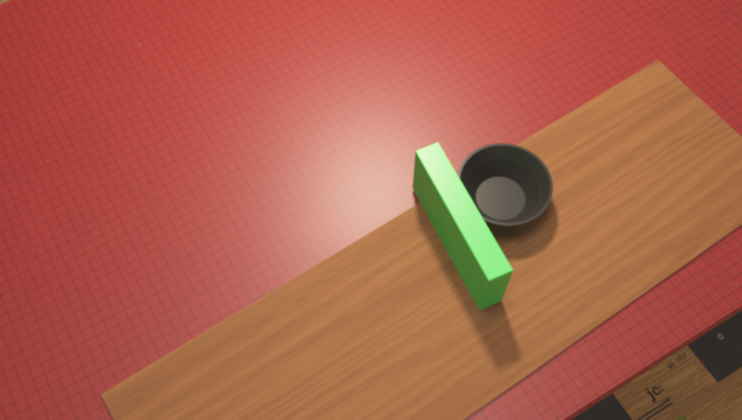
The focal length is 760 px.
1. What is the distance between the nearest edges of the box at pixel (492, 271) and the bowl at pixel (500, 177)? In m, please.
0.005
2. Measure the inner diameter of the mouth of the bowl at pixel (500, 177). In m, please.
0.089
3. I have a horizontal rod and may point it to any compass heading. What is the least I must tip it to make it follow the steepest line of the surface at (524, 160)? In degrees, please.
57
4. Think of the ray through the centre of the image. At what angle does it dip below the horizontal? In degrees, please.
62
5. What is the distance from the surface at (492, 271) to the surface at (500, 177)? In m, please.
0.155
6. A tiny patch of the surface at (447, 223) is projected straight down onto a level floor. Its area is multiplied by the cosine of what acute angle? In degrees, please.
90
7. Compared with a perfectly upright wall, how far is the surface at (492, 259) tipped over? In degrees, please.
90
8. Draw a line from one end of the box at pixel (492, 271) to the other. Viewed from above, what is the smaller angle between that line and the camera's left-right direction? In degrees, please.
66
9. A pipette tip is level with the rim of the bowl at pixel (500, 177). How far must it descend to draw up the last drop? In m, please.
0.030
